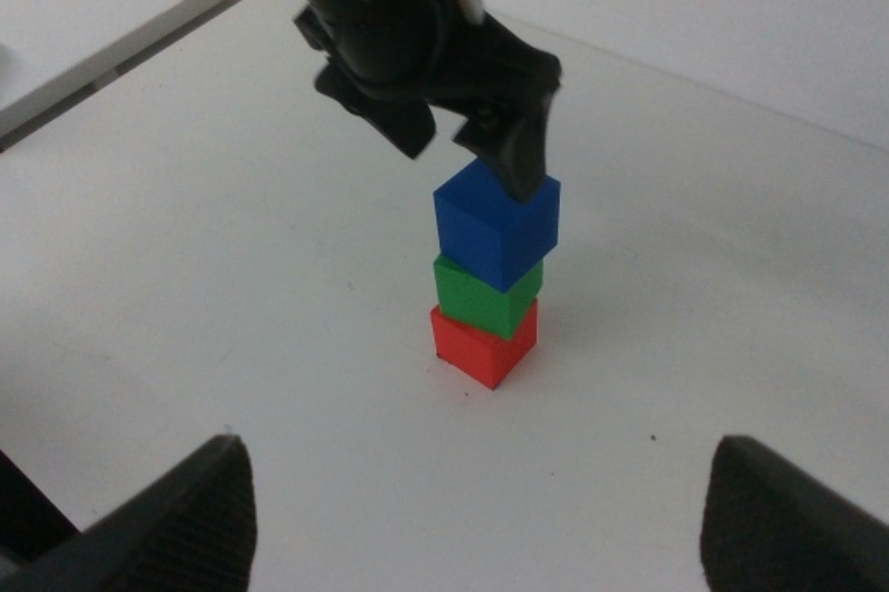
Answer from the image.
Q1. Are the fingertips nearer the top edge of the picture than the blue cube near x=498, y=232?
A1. No.

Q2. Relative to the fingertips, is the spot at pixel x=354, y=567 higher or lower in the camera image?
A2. The spot at pixel x=354, y=567 is lower in the camera image.

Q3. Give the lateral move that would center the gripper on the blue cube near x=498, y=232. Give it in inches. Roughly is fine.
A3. 1 inch to the right to line up with the blue cube near x=498, y=232.

